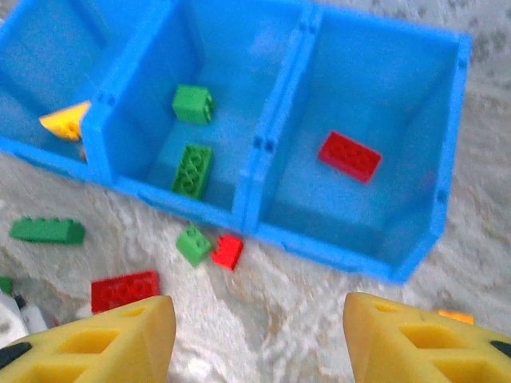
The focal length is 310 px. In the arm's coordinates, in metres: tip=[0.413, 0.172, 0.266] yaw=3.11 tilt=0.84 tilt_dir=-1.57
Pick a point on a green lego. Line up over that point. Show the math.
Green lego: pixel (192, 104)
Spot straight below the gripper: (269, 319)
Offset right in the image ~ -0.083 m
Offset up in the image ~ 0.239 m
Image right, in the arm's axes = (cos(yaw), sin(yaw)) = (cos(3.11), sin(3.11)) = (-1.000, 0.032)
Image up, in the arm's axes = (-sin(yaw), cos(yaw)) = (-0.032, -1.000)
Move = offset right * image right + offset up * image up = -0.083 * (-1.000, 0.032) + 0.239 * (-0.032, -1.000) = (0.075, -0.242) m
New position = tip + move = (0.413, 0.172) + (0.075, -0.242) = (0.488, -0.070) m
Length of the move = sqrt(0.075**2 + (-0.242)**2) = 0.253 m
Lined up to begin with (within 0.02 m)? 0.253 >= 0.02, so no
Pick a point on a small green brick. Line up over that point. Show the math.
Small green brick: pixel (192, 243)
Spot straight below the gripper: (269, 319)
Offset right in the image ~ -0.075 m
Offset up in the image ~ 0.074 m
Image right, in the arm's axes = (cos(yaw), sin(yaw)) = (cos(3.11), sin(3.11)) = (-1.000, 0.032)
Image up, in the arm's axes = (-sin(yaw), cos(yaw)) = (-0.032, -1.000)
Move = offset right * image right + offset up * image up = -0.075 * (-1.000, 0.032) + 0.074 * (-0.032, -1.000) = (0.073, -0.076) m
New position = tip + move = (0.413, 0.172) + (0.073, -0.076) = (0.486, 0.096) m
Length of the move = sqrt(0.073**2 + (-0.076)**2) = 0.105 m
Lined up to begin with (within 0.02 m)? 0.105 >= 0.02, so no
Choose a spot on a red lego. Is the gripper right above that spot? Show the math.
Red lego: pixel (350, 157)
Spot straight below the gripper: (269, 319)
Offset right in the image ~ 0.098 m
Offset up in the image ~ 0.168 m
Image right, in the arm's axes = (cos(yaw), sin(yaw)) = (cos(3.11), sin(3.11)) = (-1.000, 0.032)
Image up, in the arm's axes = (-sin(yaw), cos(yaw)) = (-0.032, -1.000)
Move = offset right * image right + offset up * image up = 0.098 * (-1.000, 0.032) + 0.168 * (-0.032, -1.000) = (-0.103, -0.165) m
New position = tip + move = (0.413, 0.172) + (-0.103, -0.165) = (0.310, 0.007) m
Length of the move = sqrt((-0.103)**2 + (-0.165)**2) = 0.195 m
Lined up (within 0.02 m)? 0.195 >= 0.02, so no
